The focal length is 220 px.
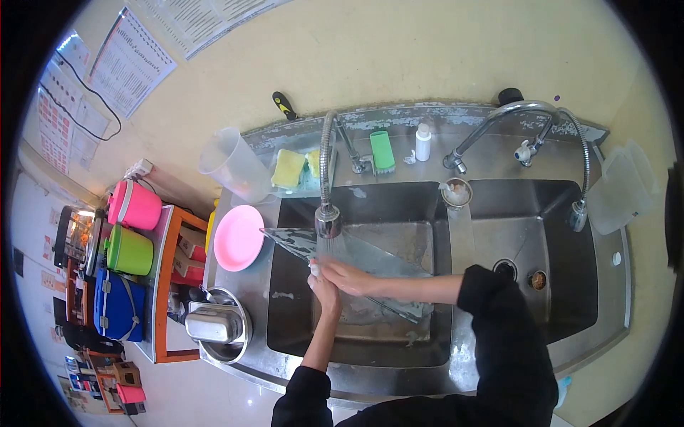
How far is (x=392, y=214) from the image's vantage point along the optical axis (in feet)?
2.747

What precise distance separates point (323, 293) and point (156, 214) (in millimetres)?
1120

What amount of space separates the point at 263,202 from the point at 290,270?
0.754ft

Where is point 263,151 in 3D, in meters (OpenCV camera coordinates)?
(-0.285, -0.220, 0.683)

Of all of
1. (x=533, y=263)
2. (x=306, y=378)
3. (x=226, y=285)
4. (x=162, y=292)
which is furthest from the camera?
(x=162, y=292)

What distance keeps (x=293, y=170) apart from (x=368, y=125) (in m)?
0.248

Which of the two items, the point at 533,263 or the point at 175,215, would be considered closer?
the point at 533,263

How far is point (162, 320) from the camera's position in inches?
26.75

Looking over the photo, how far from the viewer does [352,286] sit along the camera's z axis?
370 mm

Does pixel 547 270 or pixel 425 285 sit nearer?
pixel 425 285

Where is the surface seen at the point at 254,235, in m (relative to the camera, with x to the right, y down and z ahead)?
(-0.264, 0.055, 0.575)

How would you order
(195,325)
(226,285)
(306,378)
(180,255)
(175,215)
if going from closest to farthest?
(306,378) → (195,325) → (226,285) → (175,215) → (180,255)

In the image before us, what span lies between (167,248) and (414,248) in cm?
114.0

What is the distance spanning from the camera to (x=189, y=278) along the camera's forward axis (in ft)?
3.663

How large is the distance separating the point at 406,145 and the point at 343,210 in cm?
38.9

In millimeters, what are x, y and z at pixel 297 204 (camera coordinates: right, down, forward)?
(-160, -38, 679)

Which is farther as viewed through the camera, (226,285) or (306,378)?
(226,285)

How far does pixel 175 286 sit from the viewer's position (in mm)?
1469

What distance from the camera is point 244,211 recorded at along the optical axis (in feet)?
1.988

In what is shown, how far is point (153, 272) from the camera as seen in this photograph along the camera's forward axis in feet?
2.383

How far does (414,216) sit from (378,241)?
0.169m

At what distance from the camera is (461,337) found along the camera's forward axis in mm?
388

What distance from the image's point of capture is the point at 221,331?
40.8 centimetres
